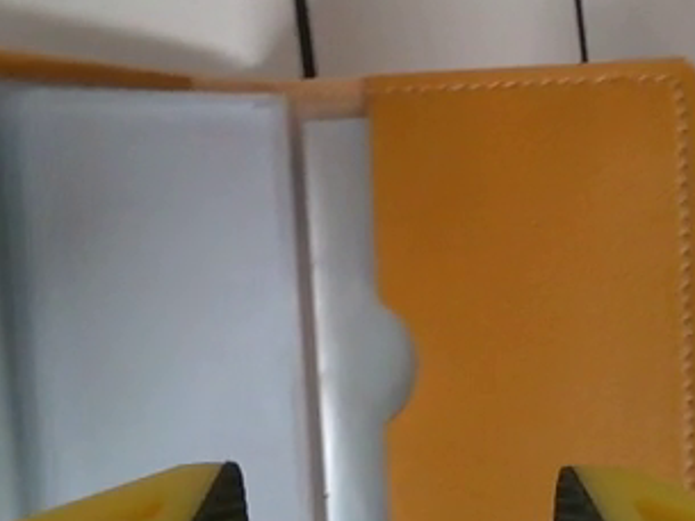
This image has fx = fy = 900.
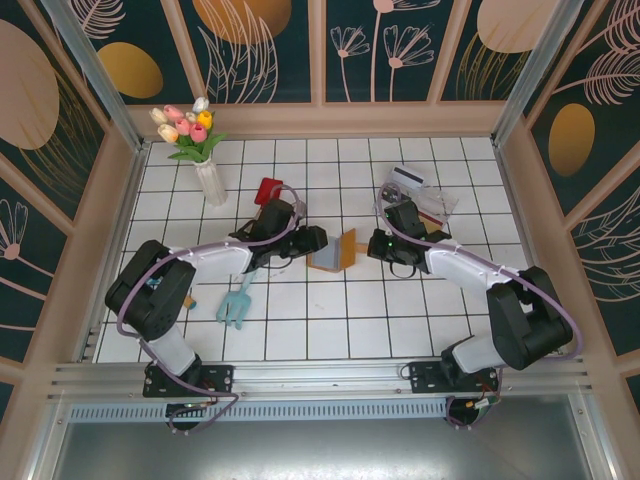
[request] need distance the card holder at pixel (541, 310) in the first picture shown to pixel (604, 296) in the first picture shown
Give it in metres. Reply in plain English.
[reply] They're about 0.011 m apart.
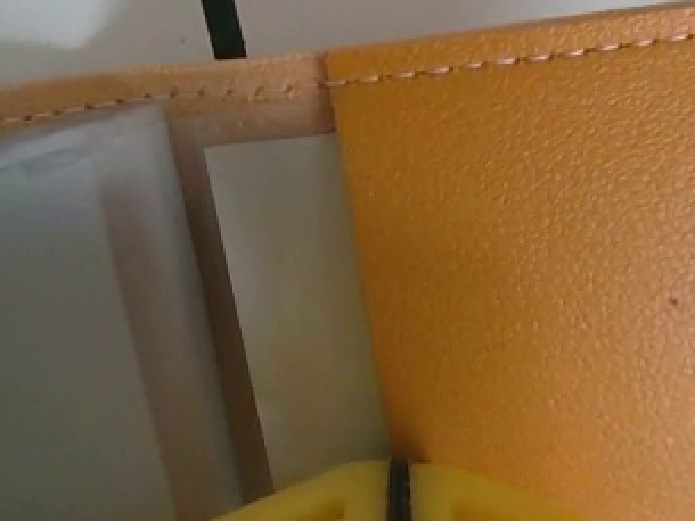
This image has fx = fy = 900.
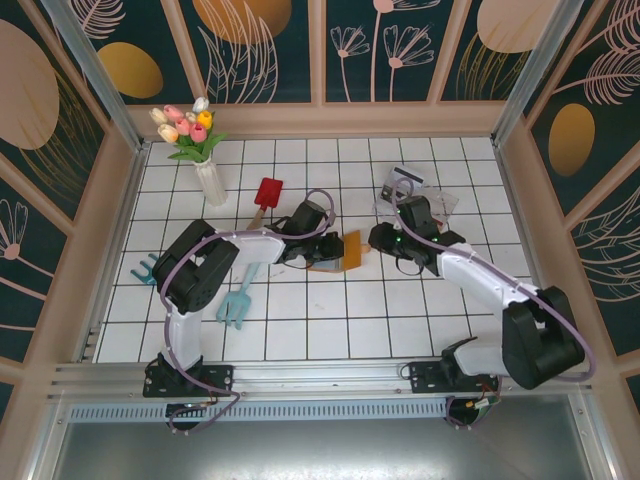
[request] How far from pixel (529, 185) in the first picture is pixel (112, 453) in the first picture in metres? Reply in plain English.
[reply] I get 0.080 m.
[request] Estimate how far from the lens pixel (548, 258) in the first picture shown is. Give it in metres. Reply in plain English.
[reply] The depth is 0.157 m.
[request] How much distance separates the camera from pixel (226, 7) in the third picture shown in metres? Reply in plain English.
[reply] It's 0.096 m away.
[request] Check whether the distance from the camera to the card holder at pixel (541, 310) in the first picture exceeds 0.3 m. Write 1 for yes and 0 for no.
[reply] 0
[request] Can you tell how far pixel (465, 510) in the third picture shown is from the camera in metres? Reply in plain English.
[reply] Looks like 0.081 m.
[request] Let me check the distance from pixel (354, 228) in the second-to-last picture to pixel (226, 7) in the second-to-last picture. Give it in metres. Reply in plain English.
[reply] ~0.028 m
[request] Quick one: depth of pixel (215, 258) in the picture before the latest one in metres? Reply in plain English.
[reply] Somewhere near 0.096 m.
